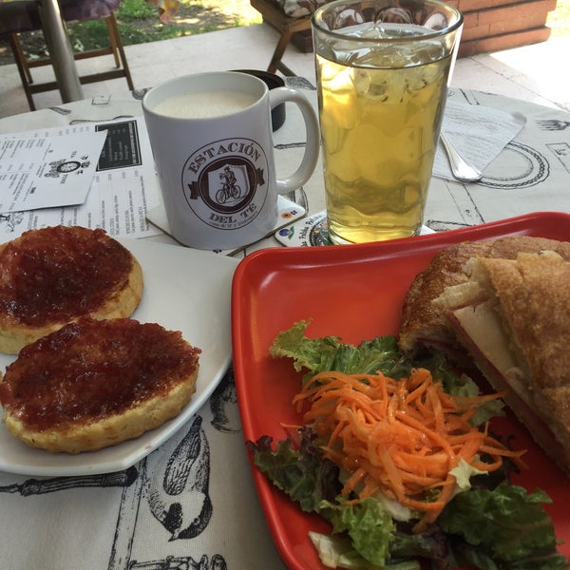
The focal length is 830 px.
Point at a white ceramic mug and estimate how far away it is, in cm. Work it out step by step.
Position in the image: (222, 155)
Edges: (215, 73), (230, 248)
Size in the image = sqrt((230 - 215)^2 + (248 - 73)^2) = 176 px
Real size: about 9.8 cm
Depth = focal length * real size / size in the image = 830 * 9.8 / 176 = 46.2 cm
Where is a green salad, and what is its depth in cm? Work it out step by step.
Position in the image: (385, 518)
Edges: (271, 352), (556, 569)
Size in the image = sqrt((556 - 271)^2 + (569 - 352)^2) = 358 px
Real size: about 14.7 cm
Depth = focal length * real size / size in the image = 830 * 14.7 / 358 = 34.1 cm
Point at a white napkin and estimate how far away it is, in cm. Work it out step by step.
Position in the image: (476, 135)
Edges: (435, 156), (520, 113)
Size in the image = sqrt((520 - 435)^2 + (156 - 113)^2) = 95 px
Real size: about 6.9 cm
Depth = focal length * real size / size in the image = 830 * 6.9 / 95 = 60.3 cm
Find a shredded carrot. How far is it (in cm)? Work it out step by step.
Position in the image: (400, 435)
Edges: (294, 399), (522, 465)
Size in the image = sqrt((522 - 294)^2 + (465 - 399)^2) = 237 px
Real size: about 10.4 cm
Depth = focal length * real size / size in the image = 830 * 10.4 / 237 = 36.4 cm
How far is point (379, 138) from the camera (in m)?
0.445
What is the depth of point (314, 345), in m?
0.404
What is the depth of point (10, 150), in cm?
61.9
